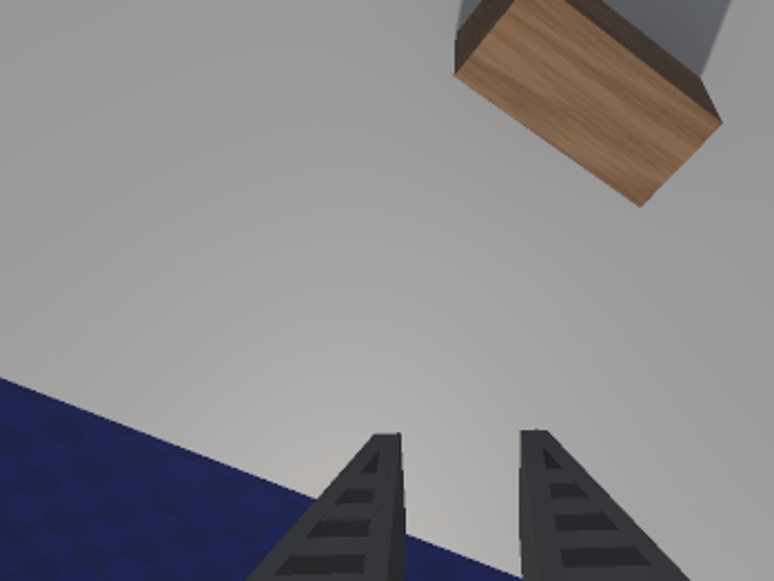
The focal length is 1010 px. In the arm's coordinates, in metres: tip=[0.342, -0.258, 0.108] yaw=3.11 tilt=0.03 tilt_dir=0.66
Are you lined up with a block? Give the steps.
Block: pixel (584, 78)
Spot straight below the gripper: (465, 84)
Offset right in the picture ≈ 0.024 m
Offset up in the picture ≈ 0.012 m
Picture right, in the arm's axes = (cos(yaw), sin(yaw)) = (cos(3.11), sin(3.11)) = (-1.000, 0.032)
Picture up, in the arm's axes = (-sin(yaw), cos(yaw)) = (-0.032, -1.000)
Move = offset right * picture right + offset up * picture up = 0.024 * (-1.000, 0.032) + 0.012 * (-0.032, -1.000) = (-0.024, -0.011) m
New position = tip + move = (0.342, -0.258) + (-0.024, -0.011) = (0.318, -0.269) m
Length of the move = sqrt((-0.024)^2 + (-0.011)^2) = 0.026 m
Lined up (within 0.02 m)? 0.026 >= 0.02, so no
